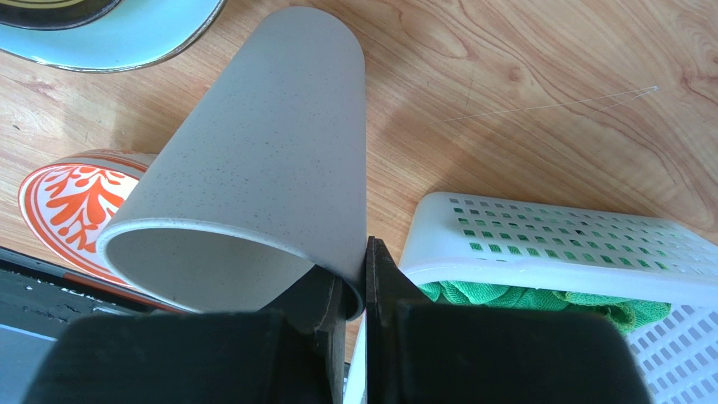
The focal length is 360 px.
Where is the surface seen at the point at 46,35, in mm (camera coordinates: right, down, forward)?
(-147, -79, 171)

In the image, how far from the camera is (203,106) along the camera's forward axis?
0.124 m

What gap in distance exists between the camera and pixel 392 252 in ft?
1.030

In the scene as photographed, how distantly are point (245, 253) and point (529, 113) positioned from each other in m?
0.187

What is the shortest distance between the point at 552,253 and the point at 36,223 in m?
0.308

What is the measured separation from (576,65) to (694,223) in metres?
0.180

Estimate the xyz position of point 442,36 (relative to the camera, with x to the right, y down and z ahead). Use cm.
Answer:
(4.8, -9.0, 19.7)

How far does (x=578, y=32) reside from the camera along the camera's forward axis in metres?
0.192

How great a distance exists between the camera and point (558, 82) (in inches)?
8.27

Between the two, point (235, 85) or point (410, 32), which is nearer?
point (235, 85)

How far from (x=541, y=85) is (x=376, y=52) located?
9.9 cm

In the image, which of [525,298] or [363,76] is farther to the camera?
[525,298]

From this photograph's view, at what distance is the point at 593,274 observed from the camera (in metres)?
0.161

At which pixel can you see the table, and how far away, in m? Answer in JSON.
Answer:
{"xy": [419, 97], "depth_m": 0.221}

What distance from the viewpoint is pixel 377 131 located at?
0.238m

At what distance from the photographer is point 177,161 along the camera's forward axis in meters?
0.102

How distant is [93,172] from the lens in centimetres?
24.2

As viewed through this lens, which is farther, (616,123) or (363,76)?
(616,123)
